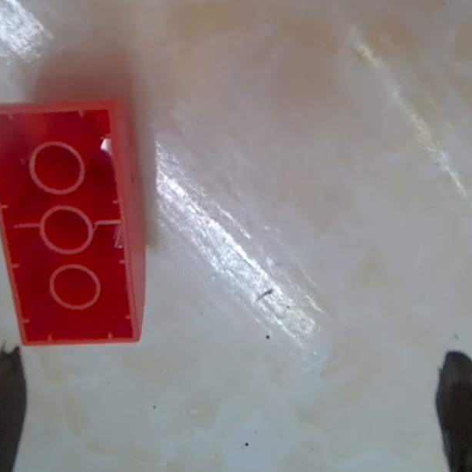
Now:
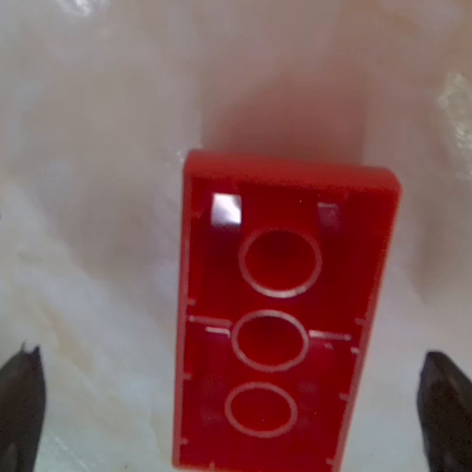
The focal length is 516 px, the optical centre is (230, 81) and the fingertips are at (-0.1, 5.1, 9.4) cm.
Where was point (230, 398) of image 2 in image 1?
[52, 280]
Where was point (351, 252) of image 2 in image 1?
[100, 154]
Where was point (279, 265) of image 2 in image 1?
[57, 170]
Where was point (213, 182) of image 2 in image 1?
out of view
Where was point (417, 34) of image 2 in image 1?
[143, 11]
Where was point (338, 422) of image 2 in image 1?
[124, 281]
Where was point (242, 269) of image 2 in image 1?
[34, 177]
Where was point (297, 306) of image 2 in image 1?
[77, 199]
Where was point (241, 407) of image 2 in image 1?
[61, 287]
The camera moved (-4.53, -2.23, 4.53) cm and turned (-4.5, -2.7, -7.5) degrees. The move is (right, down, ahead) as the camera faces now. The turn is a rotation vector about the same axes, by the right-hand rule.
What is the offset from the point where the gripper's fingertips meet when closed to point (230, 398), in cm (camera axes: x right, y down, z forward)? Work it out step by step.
Match in image 1: (52, 280)
Lens distortion: small
With the camera's turn undone = (52, 280) rotated by (4.5, 2.7, 7.5) degrees = (62, 210)
Shift in y = 210 - 398 = -188 px
Pixels from centre = 210 - 81 = 129 px
Depth = (focal length · move down - pixels from centre · move ahead) / shift = (516 · (-2.23) - 129 · 4.53) / (-188) = (-1150.68 - 584.37) / (-188) = -1735.05 / (-188) = 9.2 cm
Right of the camera ≈ 0.0 cm
Down from the camera ≈ 5.3 cm
From the fingertips = (right, down, depth) - fingertips = (0.0, 5.3, 9.2) - (-0.1, 5.1, 9.4) = (0.1, 0.2, -0.2) cm
Between the fingers? yes
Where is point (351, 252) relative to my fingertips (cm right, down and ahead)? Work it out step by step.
Match in image 1: (100, 154)
Lens distortion: small
With the camera's turn undone = (100, 154) rotated by (4.5, 2.7, 7.5) degrees = (121, 97)
Shift in x = 121 - 351 = -230 px
Pixels from centre = 121 - 230 = -109 px
Depth = (focal length · move right - pixels from centre · move ahead) / shift = (516 · (-4.53) - (-109) · 4.53) / (-230) = (-2337.48 - (-493.77)) / (-230) = -1843.71 / (-230) = 8.0 cm
Right of the camera ≈ 1.9 cm
Down from the camera ≈ 2.5 cm
From the fingertips = (right, down, depth) - fingertips = (1.9, 2.5, 8.0) - (-0.1, 5.1, 9.4) = (2.0, -2.6, -1.4) cm
Between the fingers? no
